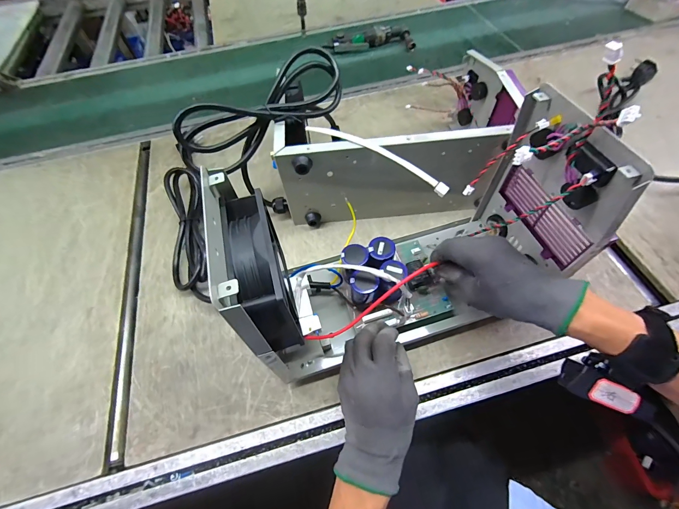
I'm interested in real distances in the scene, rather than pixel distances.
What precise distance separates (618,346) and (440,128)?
0.492 metres

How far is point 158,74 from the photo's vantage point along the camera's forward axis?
0.802 metres

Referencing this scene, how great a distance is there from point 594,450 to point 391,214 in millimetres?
1041

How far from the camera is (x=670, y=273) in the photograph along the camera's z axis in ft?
1.475

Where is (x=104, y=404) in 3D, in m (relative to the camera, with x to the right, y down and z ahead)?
(-0.298, 0.190, 0.390)

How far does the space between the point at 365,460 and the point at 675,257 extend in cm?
54.2

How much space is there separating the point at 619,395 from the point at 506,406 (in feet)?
3.104

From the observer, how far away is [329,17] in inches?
36.87

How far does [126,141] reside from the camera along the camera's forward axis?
664mm

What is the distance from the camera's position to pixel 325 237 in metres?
0.509

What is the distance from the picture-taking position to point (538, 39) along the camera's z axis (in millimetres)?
814

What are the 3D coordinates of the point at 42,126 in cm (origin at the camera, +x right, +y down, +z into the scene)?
(-70.1, -30.1, 72.8)

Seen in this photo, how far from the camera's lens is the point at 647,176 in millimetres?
229

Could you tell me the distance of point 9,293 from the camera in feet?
1.572

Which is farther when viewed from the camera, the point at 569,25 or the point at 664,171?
the point at 569,25

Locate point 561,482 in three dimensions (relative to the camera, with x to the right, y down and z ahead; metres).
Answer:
(0.689, 0.706, 0.953)

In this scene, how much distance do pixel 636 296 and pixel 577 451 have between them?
0.832 meters

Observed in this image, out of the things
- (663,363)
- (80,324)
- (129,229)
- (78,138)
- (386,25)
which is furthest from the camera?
(386,25)

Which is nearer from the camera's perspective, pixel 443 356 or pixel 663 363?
pixel 663 363

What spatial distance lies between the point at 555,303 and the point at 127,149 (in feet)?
2.585

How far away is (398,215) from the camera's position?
0.513 m

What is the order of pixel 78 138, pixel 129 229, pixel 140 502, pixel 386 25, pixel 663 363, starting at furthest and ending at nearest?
pixel 386 25 > pixel 78 138 > pixel 129 229 > pixel 140 502 > pixel 663 363

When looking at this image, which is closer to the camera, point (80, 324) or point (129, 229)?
point (80, 324)
